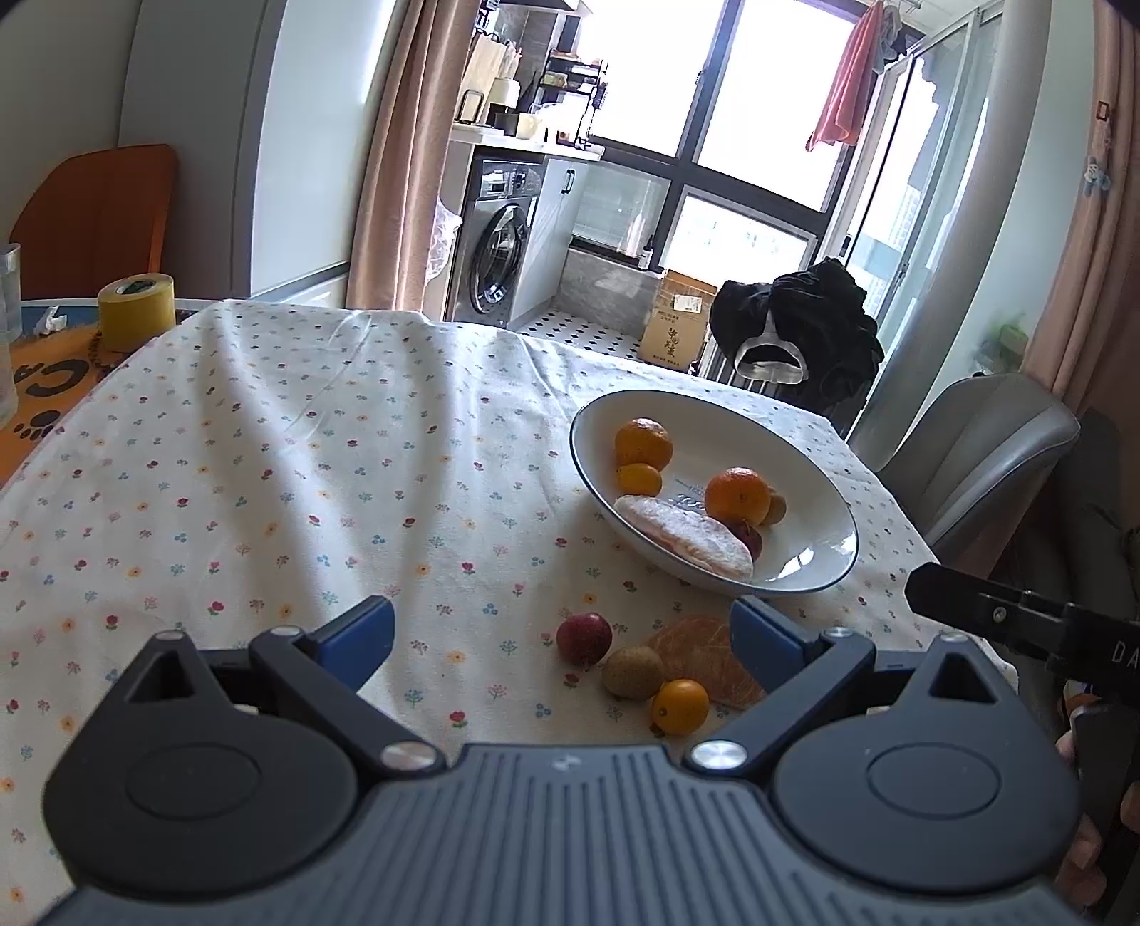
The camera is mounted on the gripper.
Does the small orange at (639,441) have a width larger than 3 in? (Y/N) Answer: N.
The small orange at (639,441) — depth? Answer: 349 mm.
